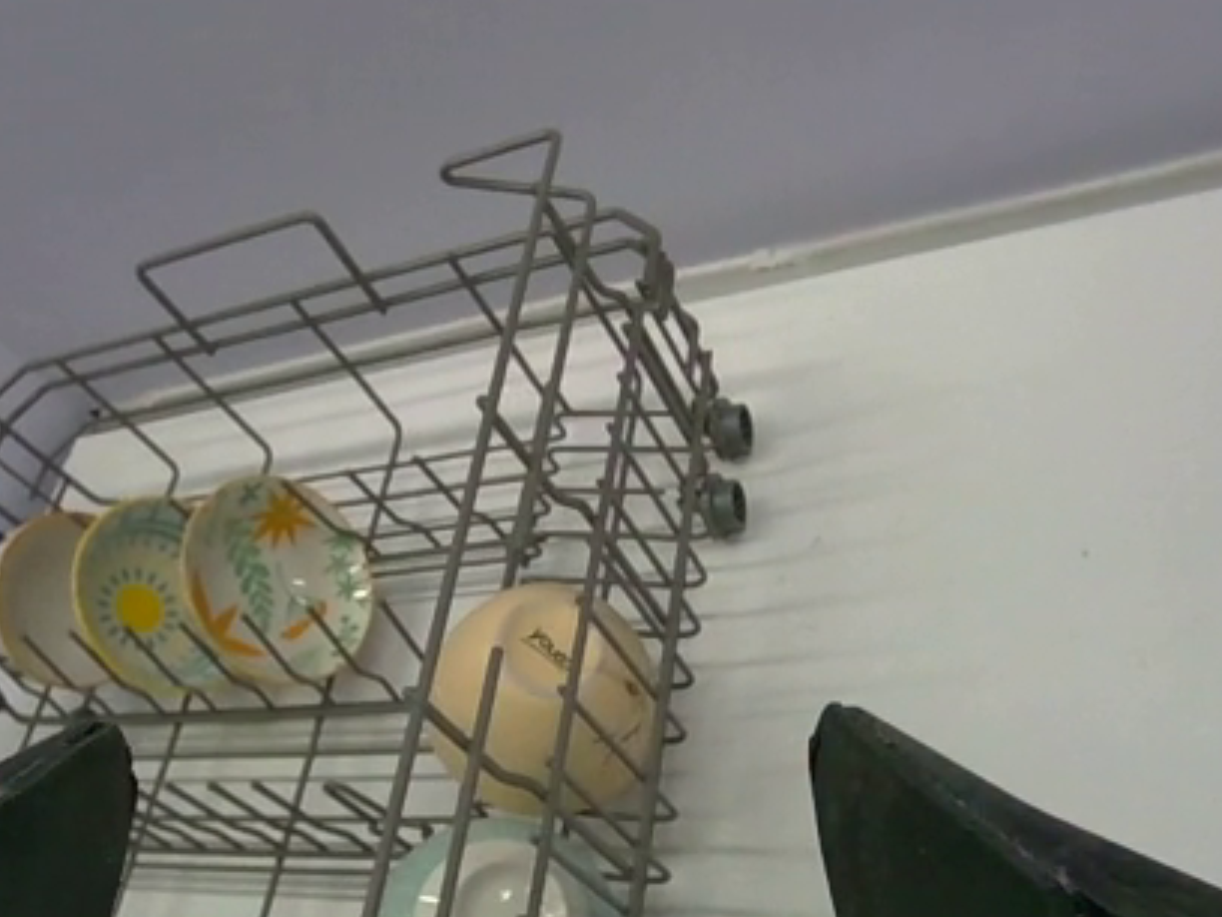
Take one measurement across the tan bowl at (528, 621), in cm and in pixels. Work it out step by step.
True size ≈ 9.0 cm
Opposite edges: (542, 585), (542, 792)
Apparent size = 792 - 585 = 207 px
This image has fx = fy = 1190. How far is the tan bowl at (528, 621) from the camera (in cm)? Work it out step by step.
Depth = focal length · true size / apparent size = 1190 · 9.0 / 207 = 51.7 cm
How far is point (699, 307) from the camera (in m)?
0.742
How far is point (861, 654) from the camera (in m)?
0.570
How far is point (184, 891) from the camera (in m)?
0.680
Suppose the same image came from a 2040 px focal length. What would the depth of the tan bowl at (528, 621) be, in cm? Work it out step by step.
Depth = focal length · true size / apparent size = 2040 · 9.0 / 207 = 88.7 cm
